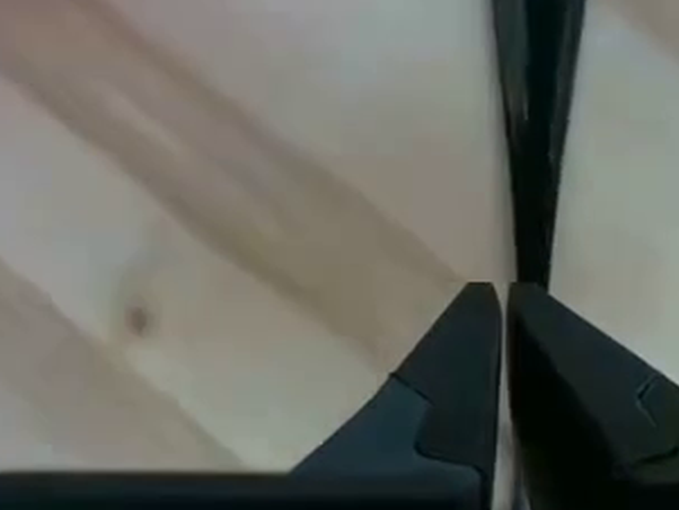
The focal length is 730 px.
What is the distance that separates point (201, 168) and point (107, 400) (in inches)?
2.10

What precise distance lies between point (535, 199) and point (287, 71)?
51 millimetres

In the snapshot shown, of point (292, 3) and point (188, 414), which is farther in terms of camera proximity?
point (188, 414)

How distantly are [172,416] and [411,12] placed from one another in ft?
0.306

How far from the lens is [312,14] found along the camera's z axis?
0.429ft

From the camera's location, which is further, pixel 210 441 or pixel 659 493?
pixel 210 441

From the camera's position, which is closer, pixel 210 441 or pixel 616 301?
pixel 616 301

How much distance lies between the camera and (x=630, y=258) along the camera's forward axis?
0.416ft

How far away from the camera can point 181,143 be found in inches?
5.63

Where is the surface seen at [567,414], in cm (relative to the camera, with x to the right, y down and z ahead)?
(2.2, 1.5, 6.9)

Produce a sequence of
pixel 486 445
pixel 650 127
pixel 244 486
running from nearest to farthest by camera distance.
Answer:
pixel 244 486
pixel 486 445
pixel 650 127

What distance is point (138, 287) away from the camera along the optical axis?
0.500 ft

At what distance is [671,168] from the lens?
121mm

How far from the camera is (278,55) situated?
0.134 meters

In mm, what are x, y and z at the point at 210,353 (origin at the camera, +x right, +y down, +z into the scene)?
(-24, 19, 152)

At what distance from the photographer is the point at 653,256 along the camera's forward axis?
126 mm

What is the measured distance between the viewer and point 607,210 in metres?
0.126

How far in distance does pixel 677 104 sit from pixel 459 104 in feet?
0.125

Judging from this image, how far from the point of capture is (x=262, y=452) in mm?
155

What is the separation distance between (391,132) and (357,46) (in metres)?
0.016

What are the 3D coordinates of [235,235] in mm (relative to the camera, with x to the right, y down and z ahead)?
(-19, -4, 145)

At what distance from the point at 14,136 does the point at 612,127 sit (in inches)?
4.49

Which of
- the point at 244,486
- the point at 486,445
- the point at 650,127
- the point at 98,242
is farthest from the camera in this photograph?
the point at 98,242
